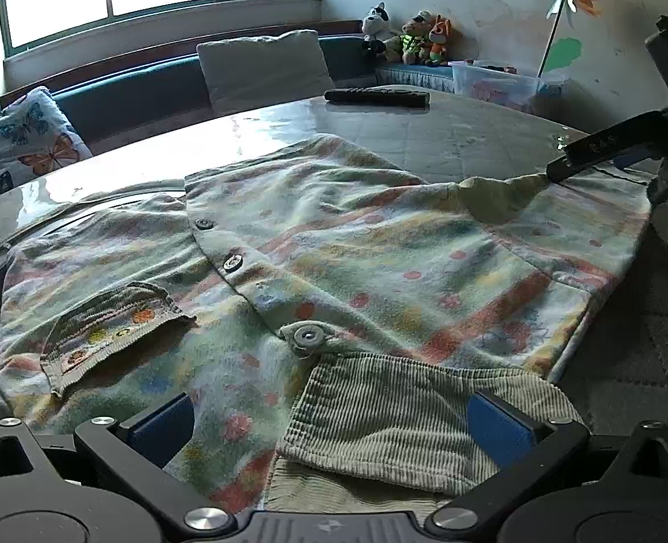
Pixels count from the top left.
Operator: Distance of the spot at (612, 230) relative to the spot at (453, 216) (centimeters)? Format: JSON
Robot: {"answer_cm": 12.7}
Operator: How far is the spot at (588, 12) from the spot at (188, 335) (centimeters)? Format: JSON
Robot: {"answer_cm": 166.3}
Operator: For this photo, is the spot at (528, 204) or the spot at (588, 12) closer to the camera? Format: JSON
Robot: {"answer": "spot at (528, 204)"}
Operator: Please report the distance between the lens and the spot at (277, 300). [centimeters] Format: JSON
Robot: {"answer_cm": 20.3}
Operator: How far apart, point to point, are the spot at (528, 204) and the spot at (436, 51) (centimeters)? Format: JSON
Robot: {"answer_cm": 188.1}
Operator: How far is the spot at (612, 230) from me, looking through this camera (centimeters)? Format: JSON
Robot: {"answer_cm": 26.4}
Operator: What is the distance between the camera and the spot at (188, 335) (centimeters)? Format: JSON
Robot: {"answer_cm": 19.0}
